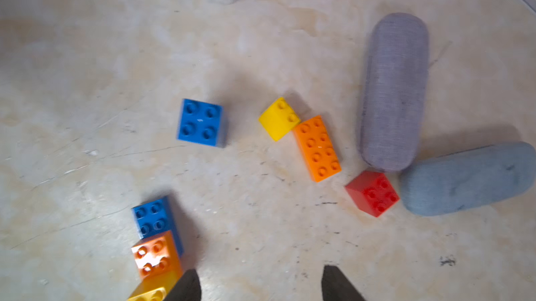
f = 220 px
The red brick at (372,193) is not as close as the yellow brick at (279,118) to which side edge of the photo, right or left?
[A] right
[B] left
B

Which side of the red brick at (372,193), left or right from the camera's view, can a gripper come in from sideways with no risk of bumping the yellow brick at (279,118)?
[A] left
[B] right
B

